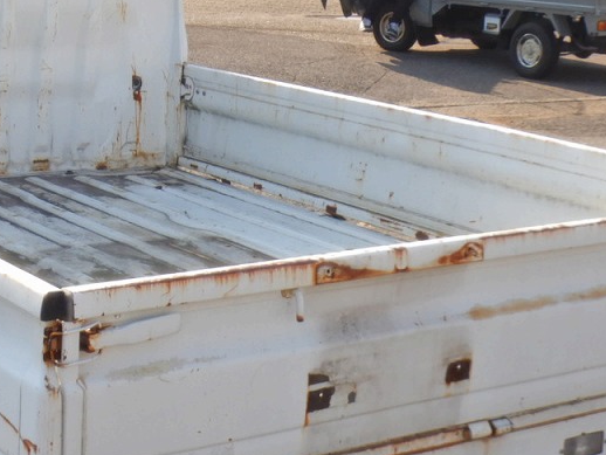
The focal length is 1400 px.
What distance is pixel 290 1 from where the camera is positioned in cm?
2005

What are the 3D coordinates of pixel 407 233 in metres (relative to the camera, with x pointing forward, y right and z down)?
(4.24, 0.31, 0.02)

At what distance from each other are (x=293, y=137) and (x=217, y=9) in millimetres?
14796

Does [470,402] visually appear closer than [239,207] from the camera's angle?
Yes

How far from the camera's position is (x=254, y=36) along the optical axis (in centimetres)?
1623

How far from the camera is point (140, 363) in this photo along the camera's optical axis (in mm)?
2415

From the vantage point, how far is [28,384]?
2.31 metres

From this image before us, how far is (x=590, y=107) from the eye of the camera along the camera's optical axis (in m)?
12.1

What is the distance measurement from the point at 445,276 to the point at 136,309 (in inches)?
27.8

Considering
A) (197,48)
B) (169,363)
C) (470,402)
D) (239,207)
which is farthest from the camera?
(197,48)

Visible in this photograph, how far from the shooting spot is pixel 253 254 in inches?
157

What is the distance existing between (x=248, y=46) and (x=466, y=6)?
2412 millimetres

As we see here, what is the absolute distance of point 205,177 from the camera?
5.05 m

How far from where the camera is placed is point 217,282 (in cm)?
245

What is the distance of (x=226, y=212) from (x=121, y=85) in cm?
89

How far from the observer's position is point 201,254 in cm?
394

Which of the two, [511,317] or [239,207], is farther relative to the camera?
[239,207]

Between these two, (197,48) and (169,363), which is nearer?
(169,363)

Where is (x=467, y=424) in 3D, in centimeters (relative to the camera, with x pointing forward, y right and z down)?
(291, 33, 40)

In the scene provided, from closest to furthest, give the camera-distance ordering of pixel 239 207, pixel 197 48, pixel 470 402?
pixel 470 402, pixel 239 207, pixel 197 48

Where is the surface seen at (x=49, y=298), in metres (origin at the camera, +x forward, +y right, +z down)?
(2.26, -0.41, 0.12)

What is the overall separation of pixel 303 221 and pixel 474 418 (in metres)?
1.58

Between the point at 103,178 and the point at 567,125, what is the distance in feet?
22.5
